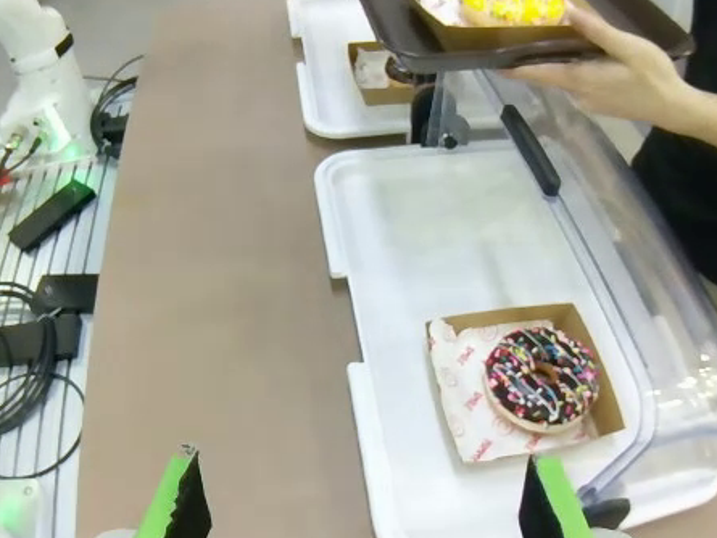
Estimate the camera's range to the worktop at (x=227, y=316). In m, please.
0.541 m
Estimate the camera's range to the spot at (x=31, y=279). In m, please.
0.766 m
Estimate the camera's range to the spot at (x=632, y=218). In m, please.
0.362 m
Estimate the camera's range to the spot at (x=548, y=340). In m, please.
0.472 m
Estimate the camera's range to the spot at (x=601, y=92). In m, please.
0.400 m
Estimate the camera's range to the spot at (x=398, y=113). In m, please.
0.733 m
